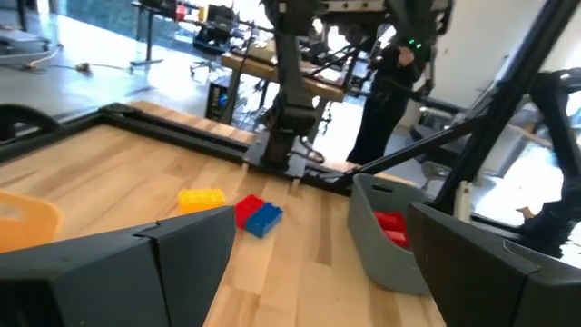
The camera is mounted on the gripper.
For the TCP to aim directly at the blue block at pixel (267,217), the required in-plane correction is 5.0 cm left and 16.7 cm down.
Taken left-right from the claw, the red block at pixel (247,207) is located 8.1 cm left.
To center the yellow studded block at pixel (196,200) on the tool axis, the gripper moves 15.4 cm left and 13.9 cm down.
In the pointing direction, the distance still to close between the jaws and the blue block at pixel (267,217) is 29.1 cm.
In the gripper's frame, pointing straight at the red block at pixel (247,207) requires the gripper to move down.
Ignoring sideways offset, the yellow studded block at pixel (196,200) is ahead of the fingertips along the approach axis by 29.1 cm.
